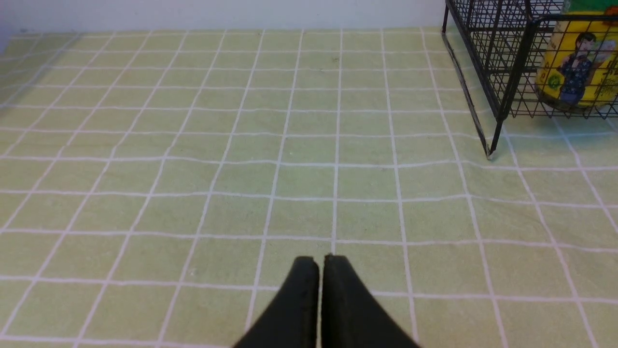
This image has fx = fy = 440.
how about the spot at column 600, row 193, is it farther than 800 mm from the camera no
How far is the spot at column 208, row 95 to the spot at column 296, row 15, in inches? 7 in
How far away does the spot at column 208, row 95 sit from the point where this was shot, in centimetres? 44 cm
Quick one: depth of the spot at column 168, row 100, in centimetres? 44 cm
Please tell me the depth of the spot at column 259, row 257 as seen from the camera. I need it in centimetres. 29 cm
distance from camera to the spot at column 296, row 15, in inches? 21 in
